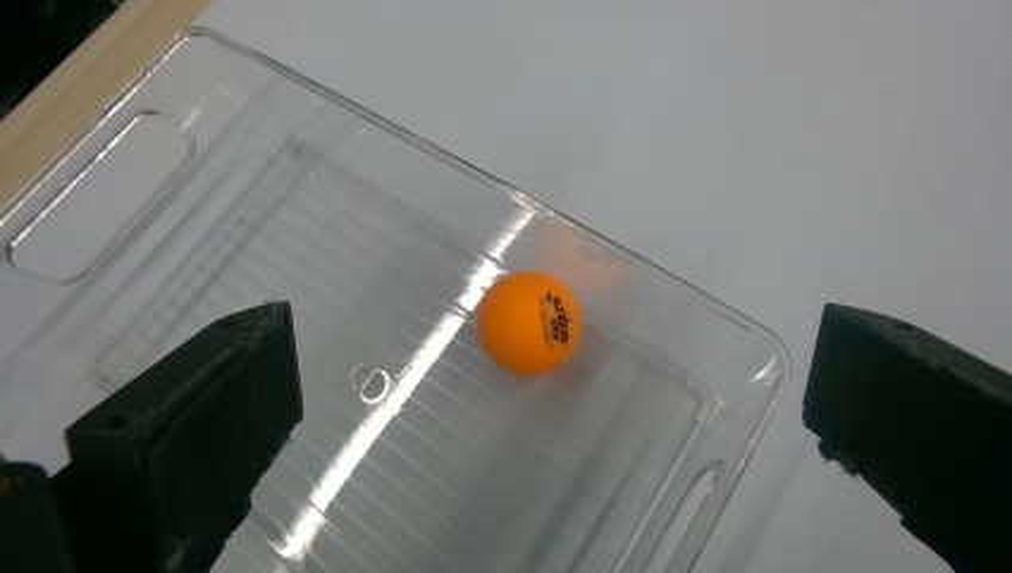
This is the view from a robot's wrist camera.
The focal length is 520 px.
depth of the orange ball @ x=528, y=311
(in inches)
The orange ball @ x=528, y=311 has a depth from the camera of 7.5 inches.

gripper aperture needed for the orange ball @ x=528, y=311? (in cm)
The span of the orange ball @ x=528, y=311 from edge to edge is 3.8 centimeters.

